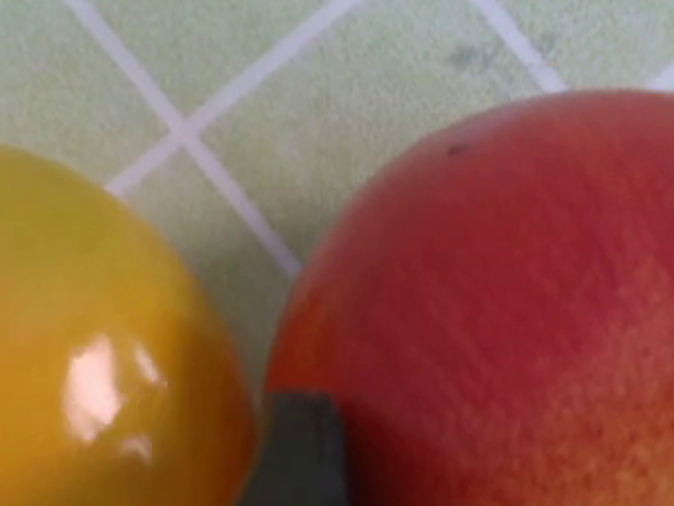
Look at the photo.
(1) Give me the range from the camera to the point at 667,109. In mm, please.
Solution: around 117 mm
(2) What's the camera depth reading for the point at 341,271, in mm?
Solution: around 117 mm
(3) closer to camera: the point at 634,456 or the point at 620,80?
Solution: the point at 634,456
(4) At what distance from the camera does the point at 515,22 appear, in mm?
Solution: around 179 mm
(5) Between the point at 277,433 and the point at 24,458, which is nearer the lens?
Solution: the point at 277,433
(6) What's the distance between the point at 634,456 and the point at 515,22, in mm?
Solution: around 96 mm
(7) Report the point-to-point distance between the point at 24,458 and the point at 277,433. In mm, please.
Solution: around 44 mm
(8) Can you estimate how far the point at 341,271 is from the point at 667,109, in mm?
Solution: around 35 mm
